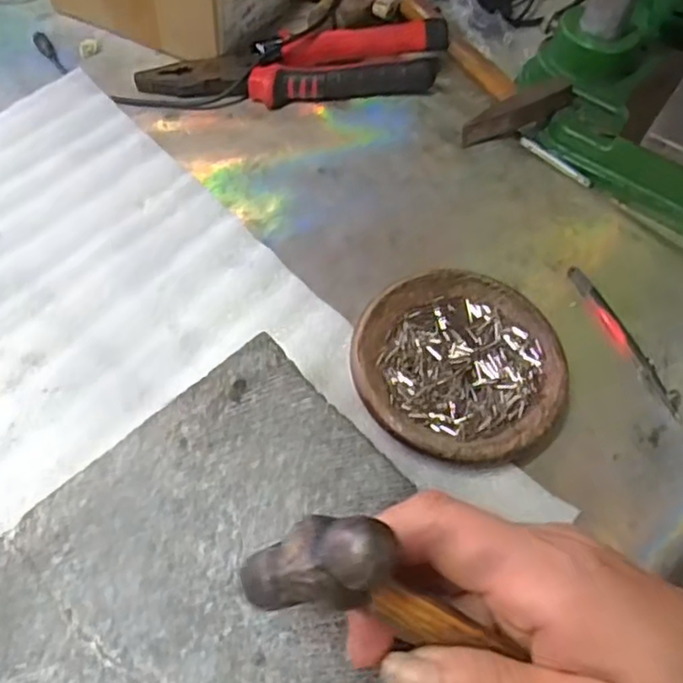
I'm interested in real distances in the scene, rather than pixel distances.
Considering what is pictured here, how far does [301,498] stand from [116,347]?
0.15 m

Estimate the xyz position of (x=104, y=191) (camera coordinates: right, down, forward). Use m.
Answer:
(-0.149, -0.094, 0.417)

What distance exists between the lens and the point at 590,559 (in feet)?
0.59

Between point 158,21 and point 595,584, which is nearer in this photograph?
point 595,584

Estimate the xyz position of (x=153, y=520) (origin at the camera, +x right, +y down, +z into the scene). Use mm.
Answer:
(-70, 67, 250)

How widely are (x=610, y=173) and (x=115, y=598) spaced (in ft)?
1.35

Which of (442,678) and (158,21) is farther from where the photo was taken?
(158,21)

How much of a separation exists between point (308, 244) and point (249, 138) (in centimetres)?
10.4

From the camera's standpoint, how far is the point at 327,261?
404mm

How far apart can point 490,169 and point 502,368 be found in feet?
0.54

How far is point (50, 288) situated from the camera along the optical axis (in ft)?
1.23

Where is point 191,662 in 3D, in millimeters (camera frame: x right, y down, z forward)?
(-51, 109, 227)

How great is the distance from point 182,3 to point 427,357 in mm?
304

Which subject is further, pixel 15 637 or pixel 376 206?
pixel 376 206

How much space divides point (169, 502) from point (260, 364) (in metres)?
0.07

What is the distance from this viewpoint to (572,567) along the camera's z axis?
0.18 meters

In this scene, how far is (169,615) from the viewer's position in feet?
0.77

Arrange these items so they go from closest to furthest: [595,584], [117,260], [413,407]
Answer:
[595,584] → [413,407] → [117,260]

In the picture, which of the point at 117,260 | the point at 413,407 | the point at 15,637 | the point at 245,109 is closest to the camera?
the point at 15,637

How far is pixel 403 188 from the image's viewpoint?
17.29 inches

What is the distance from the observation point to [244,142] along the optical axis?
45.5 cm

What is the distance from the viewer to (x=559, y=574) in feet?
0.58

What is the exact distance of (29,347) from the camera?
353mm
